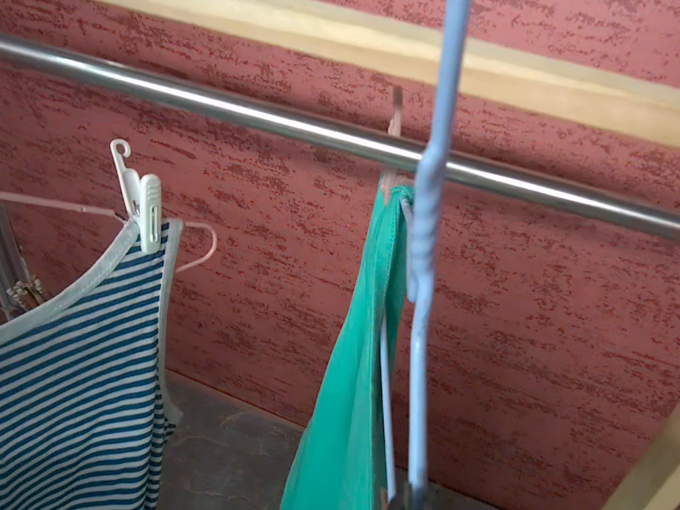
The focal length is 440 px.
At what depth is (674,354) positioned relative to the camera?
414 mm

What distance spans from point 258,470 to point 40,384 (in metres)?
0.389

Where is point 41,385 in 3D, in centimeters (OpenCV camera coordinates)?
(-20.3, 8.6, 34.1)

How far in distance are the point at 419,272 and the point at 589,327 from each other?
1.466 ft

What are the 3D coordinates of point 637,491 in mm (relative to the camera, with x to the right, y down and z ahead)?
(147, 110, 193)

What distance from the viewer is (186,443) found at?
0.687 m

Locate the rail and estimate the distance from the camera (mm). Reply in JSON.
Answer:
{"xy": [199, 107], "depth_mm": 178}

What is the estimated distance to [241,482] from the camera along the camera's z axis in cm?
64.2

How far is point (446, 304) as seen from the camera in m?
0.508

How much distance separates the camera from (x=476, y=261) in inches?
18.29

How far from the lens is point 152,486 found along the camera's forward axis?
45.5cm

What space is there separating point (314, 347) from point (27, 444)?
13.42 inches

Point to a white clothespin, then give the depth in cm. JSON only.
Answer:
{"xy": [146, 209], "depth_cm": 35.0}

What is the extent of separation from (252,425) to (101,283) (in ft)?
1.440

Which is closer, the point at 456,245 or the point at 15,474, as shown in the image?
the point at 15,474

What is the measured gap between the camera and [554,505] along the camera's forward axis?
57.3cm

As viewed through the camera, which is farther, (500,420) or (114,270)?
(500,420)

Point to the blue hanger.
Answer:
(428,230)

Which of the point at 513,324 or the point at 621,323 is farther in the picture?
the point at 513,324

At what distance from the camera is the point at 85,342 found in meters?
0.353
